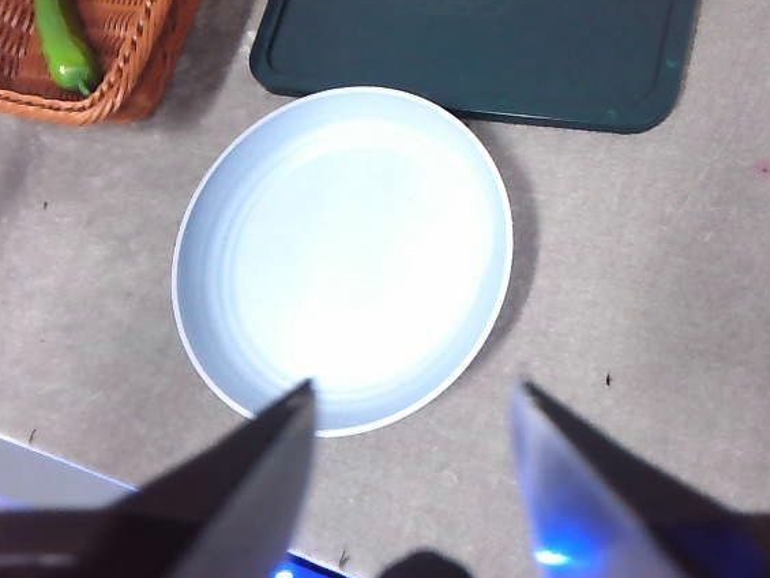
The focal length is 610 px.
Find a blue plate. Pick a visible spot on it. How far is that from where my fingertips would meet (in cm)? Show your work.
Where the fingertips would meet: at (420, 422), depth ≈ 12.3 cm
Blue plate: at (345, 256), depth ≈ 36.1 cm
Ahead = object depth - fingertip depth = 36.1 - 12.3 = 23.8 cm
Right of the fingertips ≈ -4.2 cm
Down from the fingertips ≈ -4.0 cm
Distance = sqrt(ahead^2 + right^2 + down^2) = sqrt(23.8^2 + (-4.2)^2 + (-4.0)^2) = 24.5 cm
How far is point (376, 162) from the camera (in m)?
0.371
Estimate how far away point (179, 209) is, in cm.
40.2
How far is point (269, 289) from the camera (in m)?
0.369
